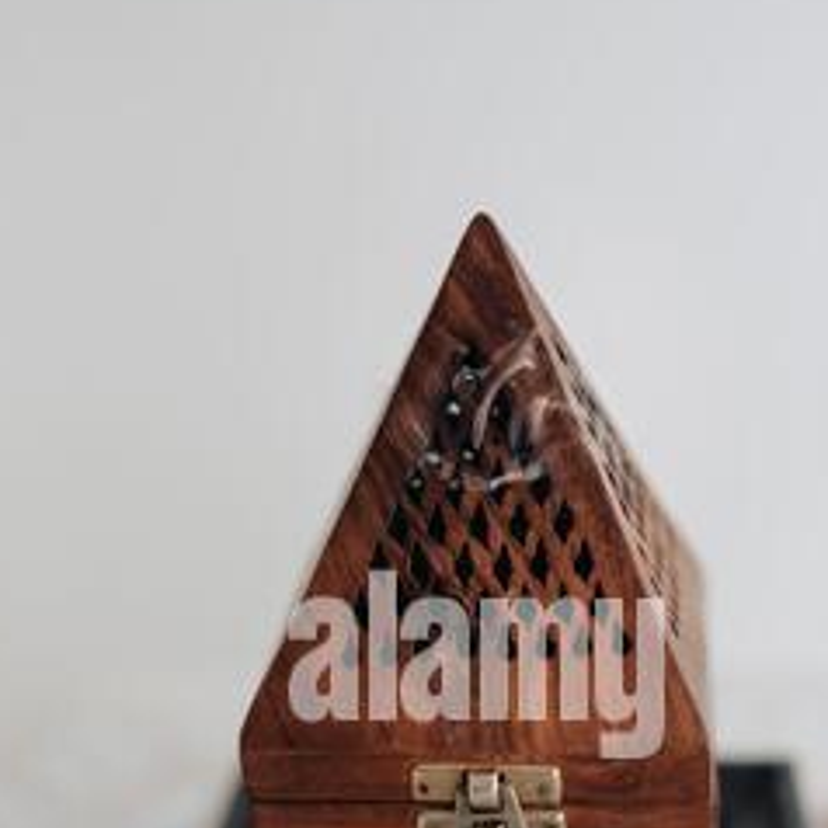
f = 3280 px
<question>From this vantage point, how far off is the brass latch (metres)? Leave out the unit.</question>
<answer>0.556</answer>
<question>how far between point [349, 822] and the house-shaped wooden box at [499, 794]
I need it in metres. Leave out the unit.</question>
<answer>0.029</answer>
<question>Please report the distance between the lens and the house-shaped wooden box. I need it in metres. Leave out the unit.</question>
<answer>0.554</answer>
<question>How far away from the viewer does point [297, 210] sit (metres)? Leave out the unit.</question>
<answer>0.714</answer>
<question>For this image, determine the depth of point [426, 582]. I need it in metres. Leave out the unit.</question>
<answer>0.549</answer>
